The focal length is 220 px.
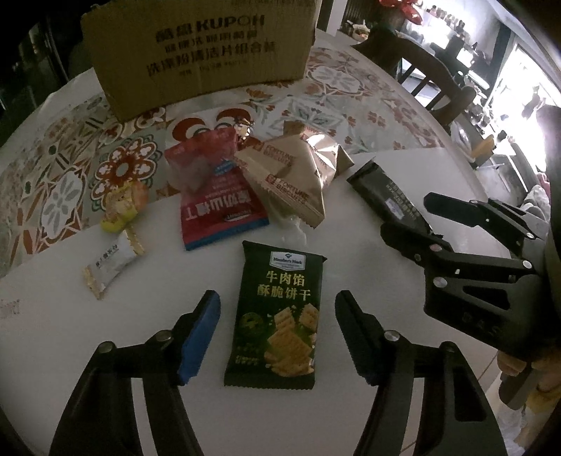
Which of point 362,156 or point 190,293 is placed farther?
point 362,156

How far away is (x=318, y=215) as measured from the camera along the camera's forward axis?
124 millimetres

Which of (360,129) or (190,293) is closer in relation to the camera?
(190,293)

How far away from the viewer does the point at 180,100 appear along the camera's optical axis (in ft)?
0.603

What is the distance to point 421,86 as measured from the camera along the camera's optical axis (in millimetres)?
337

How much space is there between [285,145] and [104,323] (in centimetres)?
17.2

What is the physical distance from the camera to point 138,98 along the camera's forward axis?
0.152 m

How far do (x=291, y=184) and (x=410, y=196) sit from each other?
12.2 cm

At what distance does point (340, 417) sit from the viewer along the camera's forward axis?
100 millimetres

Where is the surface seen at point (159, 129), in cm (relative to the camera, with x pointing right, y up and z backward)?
(-11.6, 10.6, -16.8)

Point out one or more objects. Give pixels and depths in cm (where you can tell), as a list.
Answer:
- brown cardboard box [196, 52]
- red packet [217, 207]: 13.0 cm
- small white packet [108, 266]: 11.2 cm
- black packet [382, 196]: 14.9 cm
- patterned mat [350, 91]: 22.2 cm
- yellow sweet [122, 207]: 11.9 cm

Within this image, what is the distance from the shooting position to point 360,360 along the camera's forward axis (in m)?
0.072

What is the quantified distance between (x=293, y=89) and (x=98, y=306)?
0.932ft

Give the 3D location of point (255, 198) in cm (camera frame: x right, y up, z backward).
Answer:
(-1.4, 2.5, -13.7)

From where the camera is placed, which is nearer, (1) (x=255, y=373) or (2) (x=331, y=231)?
(1) (x=255, y=373)

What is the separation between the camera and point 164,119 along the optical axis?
0.574ft

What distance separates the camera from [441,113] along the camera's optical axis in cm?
29.9

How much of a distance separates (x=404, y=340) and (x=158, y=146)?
0.720ft
